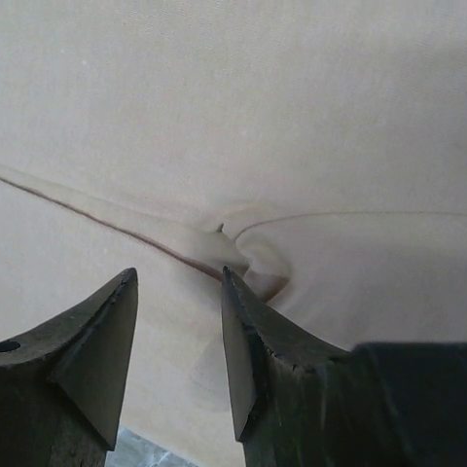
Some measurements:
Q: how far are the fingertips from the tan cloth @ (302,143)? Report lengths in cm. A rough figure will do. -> 7 centimetres
